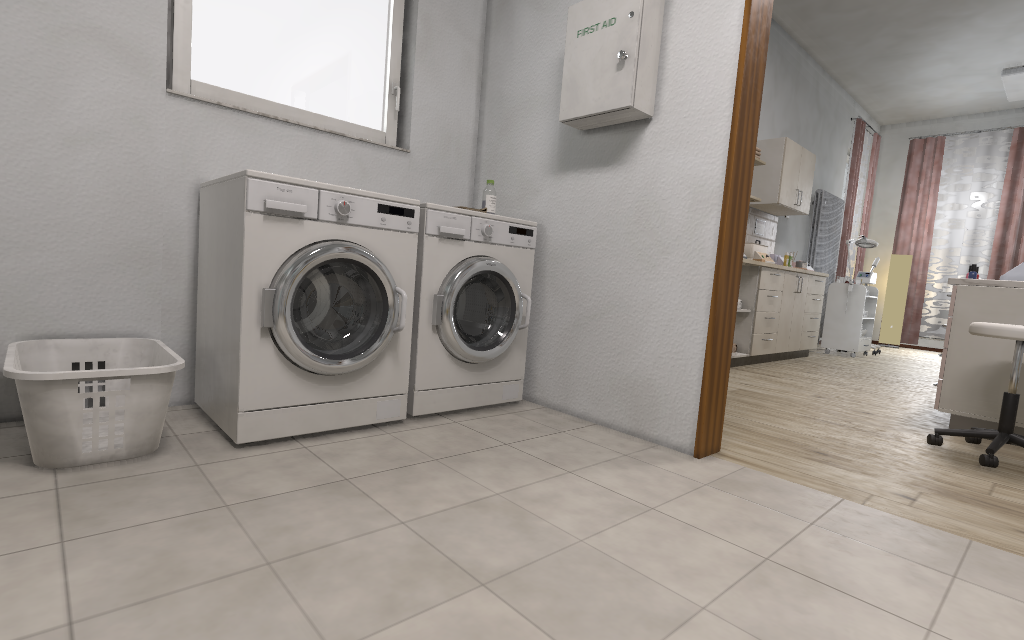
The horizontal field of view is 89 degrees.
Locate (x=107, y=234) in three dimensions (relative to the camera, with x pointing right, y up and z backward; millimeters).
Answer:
(-1394, 295, -1791)

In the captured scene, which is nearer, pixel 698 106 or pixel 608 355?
pixel 698 106

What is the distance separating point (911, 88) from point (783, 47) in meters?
2.407

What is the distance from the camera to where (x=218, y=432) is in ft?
5.706

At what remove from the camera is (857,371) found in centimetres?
454.4

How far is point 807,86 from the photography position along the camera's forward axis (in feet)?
18.755

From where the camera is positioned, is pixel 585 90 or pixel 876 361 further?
pixel 876 361

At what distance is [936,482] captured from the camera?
71.48 inches

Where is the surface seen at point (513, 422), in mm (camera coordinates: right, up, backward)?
(6, -421, -2134)

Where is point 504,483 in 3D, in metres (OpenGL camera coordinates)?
(-0.022, -0.474, -1.507)

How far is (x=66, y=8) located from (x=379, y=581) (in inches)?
78.94

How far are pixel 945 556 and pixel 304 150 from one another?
2.513 m

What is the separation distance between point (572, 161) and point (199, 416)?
1.804 m

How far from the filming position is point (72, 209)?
1722mm

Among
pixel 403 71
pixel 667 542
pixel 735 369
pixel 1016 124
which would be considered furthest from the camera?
pixel 1016 124

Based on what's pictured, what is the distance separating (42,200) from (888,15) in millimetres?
6307

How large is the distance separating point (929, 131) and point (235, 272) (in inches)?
360.30

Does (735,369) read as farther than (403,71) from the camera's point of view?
Yes

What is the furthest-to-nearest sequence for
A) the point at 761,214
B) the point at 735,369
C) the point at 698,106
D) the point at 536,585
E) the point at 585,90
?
the point at 761,214 > the point at 735,369 > the point at 585,90 > the point at 698,106 > the point at 536,585

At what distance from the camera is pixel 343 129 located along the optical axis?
7.799 feet

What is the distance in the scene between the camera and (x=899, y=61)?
5.633 metres

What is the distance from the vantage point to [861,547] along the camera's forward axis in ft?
4.233

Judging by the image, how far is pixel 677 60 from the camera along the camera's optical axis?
1.931 m
